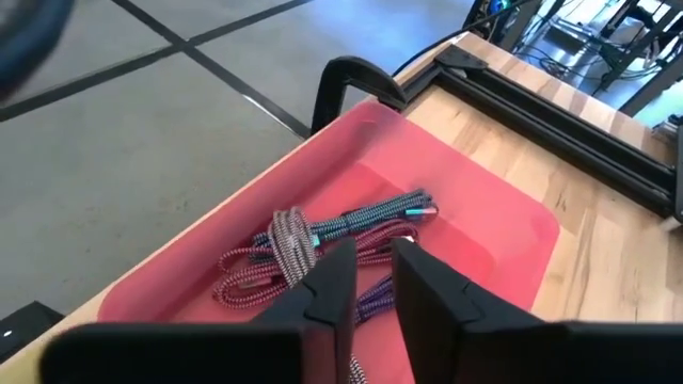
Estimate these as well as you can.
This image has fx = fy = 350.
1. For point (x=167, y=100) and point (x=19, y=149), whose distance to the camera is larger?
Comparing point (x=167, y=100) with point (x=19, y=149), the object at greater depth is point (x=167, y=100).
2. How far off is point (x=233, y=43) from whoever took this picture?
Looking through the camera, point (x=233, y=43) is about 1.87 metres away.
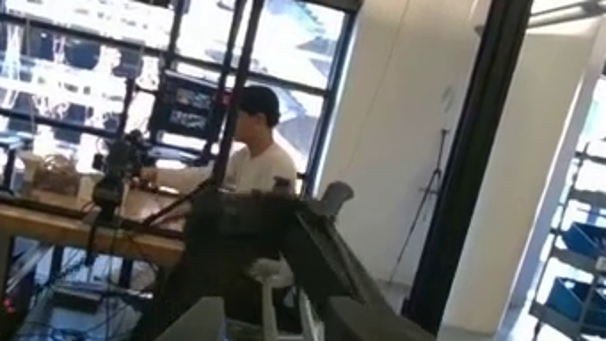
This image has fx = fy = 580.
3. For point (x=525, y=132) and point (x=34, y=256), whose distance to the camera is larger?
Comparing point (x=525, y=132) with point (x=34, y=256), the object at greater depth is point (x=525, y=132).
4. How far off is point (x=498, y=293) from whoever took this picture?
Looking through the camera, point (x=498, y=293) is about 4.62 metres away.
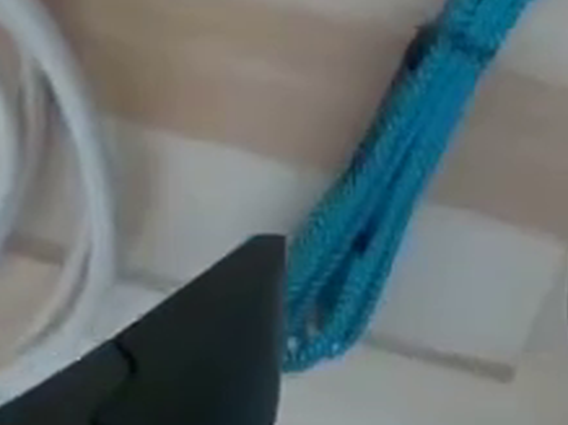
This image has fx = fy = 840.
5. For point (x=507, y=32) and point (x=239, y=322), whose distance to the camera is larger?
Comparing point (x=507, y=32) with point (x=239, y=322), the object at greater depth is point (x=507, y=32).
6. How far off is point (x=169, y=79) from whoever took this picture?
Looking through the camera, point (x=169, y=79) is about 0.20 metres away.
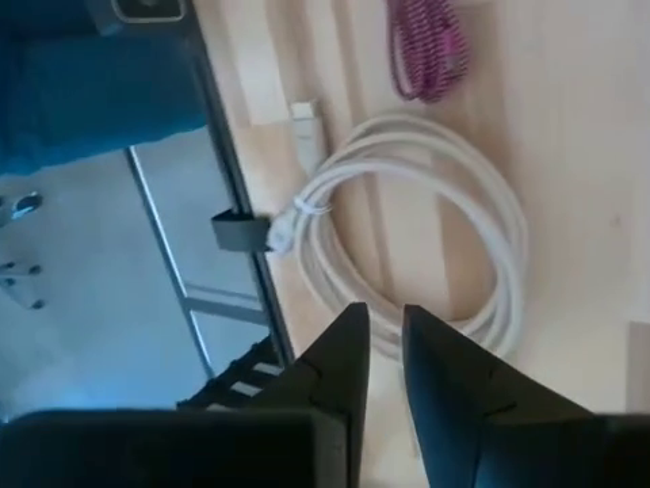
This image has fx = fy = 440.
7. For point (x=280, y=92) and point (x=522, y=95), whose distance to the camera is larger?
Comparing point (x=280, y=92) with point (x=522, y=95), the object at greater depth is point (x=280, y=92).
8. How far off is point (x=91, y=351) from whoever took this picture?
Looking through the camera, point (x=91, y=351) is about 2.03 metres away.
